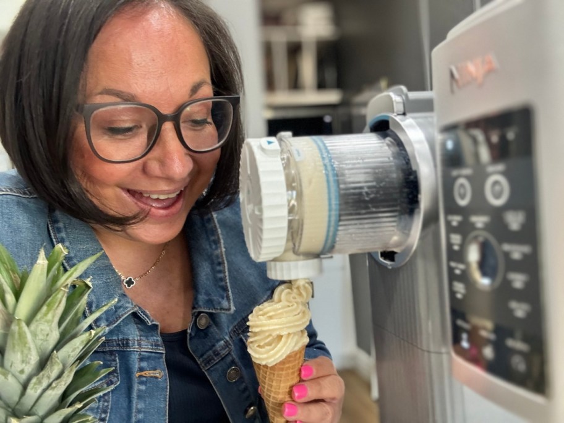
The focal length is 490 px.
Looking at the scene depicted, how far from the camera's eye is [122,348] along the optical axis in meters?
0.75

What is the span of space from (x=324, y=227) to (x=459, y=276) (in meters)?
0.13

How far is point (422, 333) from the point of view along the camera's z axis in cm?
49

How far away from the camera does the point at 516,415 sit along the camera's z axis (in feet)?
1.10

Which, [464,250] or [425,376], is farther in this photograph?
[425,376]

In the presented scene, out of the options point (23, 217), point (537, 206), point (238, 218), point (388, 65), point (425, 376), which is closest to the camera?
point (537, 206)

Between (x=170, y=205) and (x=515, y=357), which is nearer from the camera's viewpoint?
(x=515, y=357)

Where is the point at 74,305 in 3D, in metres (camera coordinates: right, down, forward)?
(-0.22, 0.10, 0.52)

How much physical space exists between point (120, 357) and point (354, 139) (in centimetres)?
50

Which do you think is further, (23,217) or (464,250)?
(23,217)

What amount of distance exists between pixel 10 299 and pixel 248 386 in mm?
483

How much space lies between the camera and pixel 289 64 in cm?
272

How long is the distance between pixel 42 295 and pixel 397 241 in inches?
13.9

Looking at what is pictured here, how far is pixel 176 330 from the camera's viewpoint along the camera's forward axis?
87 centimetres

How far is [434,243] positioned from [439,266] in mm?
23

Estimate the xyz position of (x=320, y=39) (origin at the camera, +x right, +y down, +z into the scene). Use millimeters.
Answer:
(216, -975, 2811)

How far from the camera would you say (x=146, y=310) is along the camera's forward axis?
845 mm

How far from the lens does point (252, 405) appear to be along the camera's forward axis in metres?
0.85

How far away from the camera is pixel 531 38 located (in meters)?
0.29

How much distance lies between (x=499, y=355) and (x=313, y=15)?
8.64ft

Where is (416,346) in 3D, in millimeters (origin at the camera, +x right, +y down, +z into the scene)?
(138, 138, 507)

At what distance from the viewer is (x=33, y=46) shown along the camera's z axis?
704mm

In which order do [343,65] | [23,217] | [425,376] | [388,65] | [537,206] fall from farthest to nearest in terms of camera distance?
[343,65], [388,65], [23,217], [425,376], [537,206]
